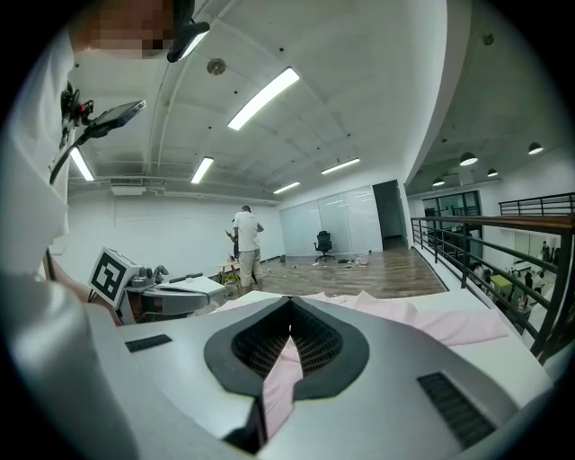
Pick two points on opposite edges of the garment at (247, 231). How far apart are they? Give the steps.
Actual span ~ 73.8 cm
Edges: (244, 211), (250, 250)
Span in the image = sqrt((250 - 244)**2 + (250 - 211)**2) = 39 px
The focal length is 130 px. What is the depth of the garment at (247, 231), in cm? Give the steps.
Distance = focal length * actual span / span in the image = 130 * 73.8 / 39 = 246.0 cm
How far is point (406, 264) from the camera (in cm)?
261.4
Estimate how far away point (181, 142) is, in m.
2.107
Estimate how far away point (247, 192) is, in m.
4.932
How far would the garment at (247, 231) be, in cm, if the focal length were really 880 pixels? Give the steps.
Distance = focal length * actual span / span in the image = 880 * 73.8 / 39 = 1665.2 cm
